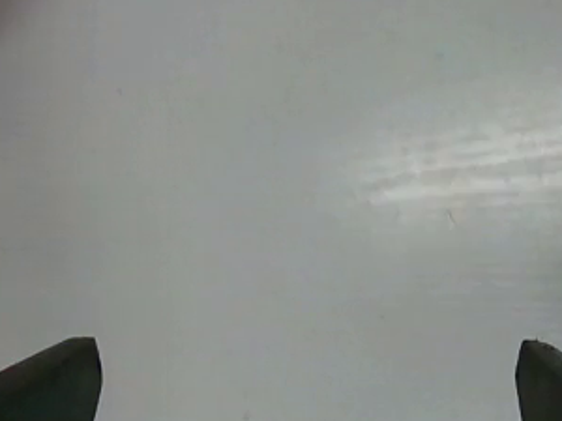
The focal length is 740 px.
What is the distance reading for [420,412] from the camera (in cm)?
28.9

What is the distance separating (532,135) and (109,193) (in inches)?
9.39

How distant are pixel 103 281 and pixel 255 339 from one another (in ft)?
0.380

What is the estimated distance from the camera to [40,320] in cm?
46.6

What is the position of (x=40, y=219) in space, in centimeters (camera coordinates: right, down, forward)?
(-14.4, 0.6, 45.4)

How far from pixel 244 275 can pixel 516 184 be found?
0.141 m

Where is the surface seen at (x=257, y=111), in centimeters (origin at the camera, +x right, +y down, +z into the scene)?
(-1.0, -4.4, 33.2)

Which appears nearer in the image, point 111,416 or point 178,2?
point 178,2

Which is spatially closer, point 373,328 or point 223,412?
point 373,328

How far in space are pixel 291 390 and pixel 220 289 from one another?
0.061 m

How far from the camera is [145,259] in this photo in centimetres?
39.3

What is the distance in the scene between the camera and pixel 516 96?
25.3cm

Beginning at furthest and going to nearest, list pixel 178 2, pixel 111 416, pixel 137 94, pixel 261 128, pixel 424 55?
pixel 111 416
pixel 137 94
pixel 178 2
pixel 261 128
pixel 424 55

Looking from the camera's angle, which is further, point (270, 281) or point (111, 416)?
point (111, 416)

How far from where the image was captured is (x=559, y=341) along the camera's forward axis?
0.249 m

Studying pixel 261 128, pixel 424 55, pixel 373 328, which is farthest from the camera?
pixel 261 128

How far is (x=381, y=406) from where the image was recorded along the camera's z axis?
0.990ft

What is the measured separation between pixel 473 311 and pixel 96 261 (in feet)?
0.758

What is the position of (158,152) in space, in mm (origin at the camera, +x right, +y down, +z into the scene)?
(-61, -29, 377)

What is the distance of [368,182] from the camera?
0.972 ft

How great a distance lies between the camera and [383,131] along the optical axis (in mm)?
290

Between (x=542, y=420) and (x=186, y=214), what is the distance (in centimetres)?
26.3

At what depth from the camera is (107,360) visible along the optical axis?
1.389ft
